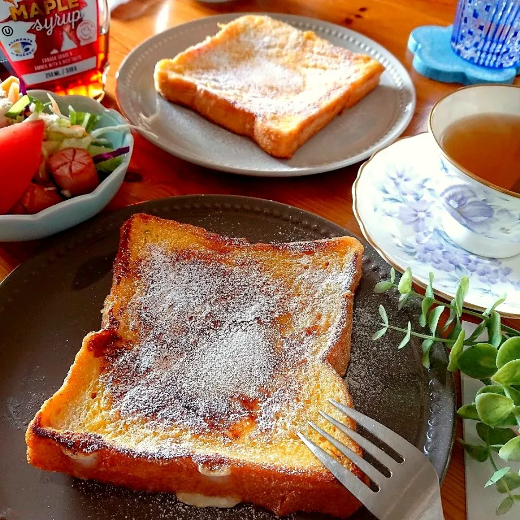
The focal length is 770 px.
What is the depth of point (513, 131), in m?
0.415
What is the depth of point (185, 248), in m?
0.398
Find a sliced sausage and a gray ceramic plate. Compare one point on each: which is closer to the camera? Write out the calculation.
Sliced sausage: at (74, 171), depth ≈ 39.8 cm
Gray ceramic plate: at (240, 149), depth ≈ 47.0 cm
Comparison: 39.8 < 47.0
Answer: sliced sausage
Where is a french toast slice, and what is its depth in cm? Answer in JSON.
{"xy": [267, 81], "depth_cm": 51.3}
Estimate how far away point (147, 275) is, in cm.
38.3
